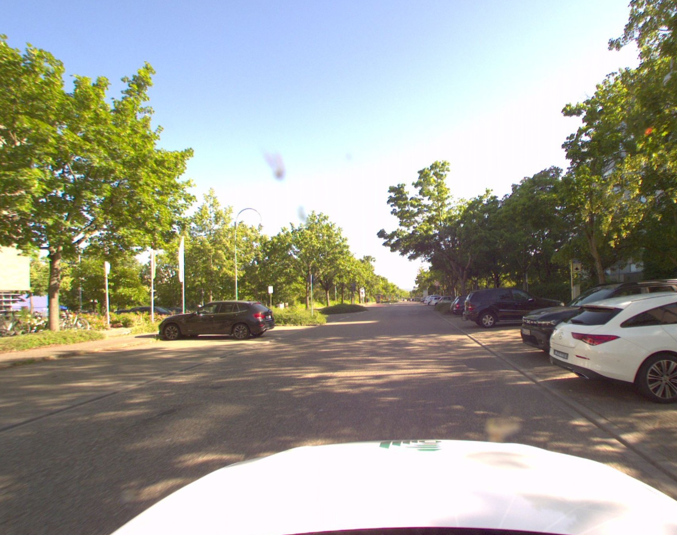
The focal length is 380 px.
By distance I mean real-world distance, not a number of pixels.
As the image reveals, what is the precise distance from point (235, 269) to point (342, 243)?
1366 cm

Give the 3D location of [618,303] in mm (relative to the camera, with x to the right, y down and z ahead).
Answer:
(3962, 488, 4804)

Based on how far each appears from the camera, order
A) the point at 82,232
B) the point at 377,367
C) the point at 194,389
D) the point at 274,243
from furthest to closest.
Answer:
the point at 274,243 > the point at 82,232 > the point at 377,367 > the point at 194,389

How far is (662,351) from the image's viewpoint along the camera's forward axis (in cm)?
432

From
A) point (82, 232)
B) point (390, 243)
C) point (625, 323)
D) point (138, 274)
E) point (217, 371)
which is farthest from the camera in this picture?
point (390, 243)

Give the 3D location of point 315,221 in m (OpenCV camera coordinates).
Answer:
(-2.25, -5.10, 45.10)

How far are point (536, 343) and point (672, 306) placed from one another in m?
3.40

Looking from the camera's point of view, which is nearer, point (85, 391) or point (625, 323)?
point (625, 323)

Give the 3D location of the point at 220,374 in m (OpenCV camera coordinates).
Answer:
(-2.45, 2.28, 8.59)

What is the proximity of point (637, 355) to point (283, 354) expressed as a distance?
8.57m

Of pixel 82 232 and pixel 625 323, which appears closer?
pixel 625 323

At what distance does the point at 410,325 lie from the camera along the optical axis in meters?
19.2

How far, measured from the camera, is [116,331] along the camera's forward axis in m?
19.5

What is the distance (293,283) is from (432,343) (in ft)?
136

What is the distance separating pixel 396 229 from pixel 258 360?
21535 mm

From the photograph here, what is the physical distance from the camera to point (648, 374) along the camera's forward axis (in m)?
4.32

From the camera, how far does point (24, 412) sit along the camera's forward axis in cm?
632

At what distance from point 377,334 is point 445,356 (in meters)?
6.19

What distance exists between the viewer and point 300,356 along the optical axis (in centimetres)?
1038

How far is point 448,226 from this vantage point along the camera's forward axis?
33.6 metres

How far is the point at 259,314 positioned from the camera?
1589 cm

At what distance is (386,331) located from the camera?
53.4 ft
